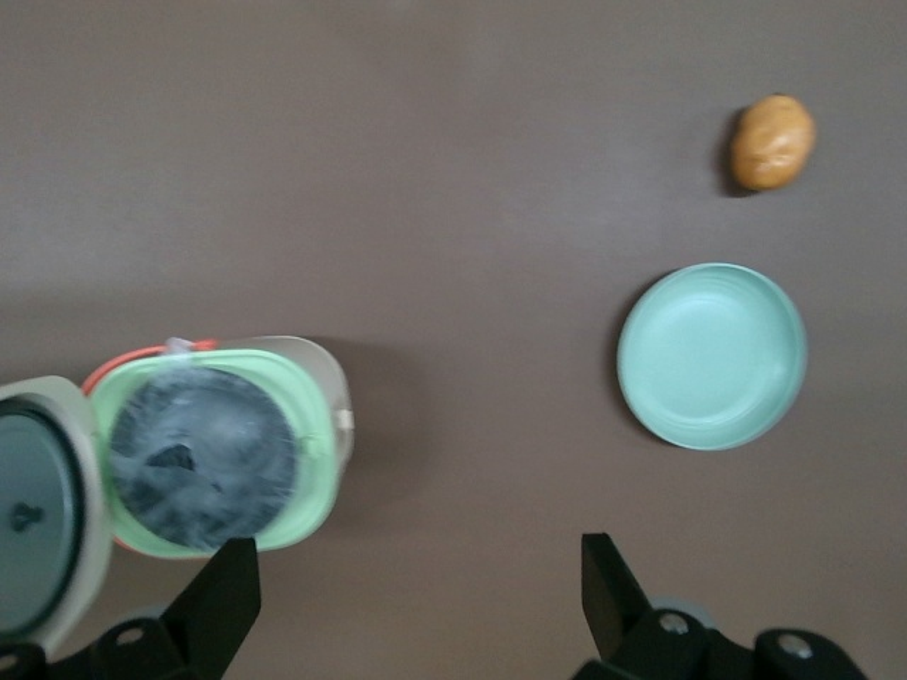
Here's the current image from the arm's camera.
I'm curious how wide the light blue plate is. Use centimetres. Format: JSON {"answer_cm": 20.0}
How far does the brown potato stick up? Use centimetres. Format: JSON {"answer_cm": 5.3}
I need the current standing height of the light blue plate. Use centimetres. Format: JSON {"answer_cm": 2.2}
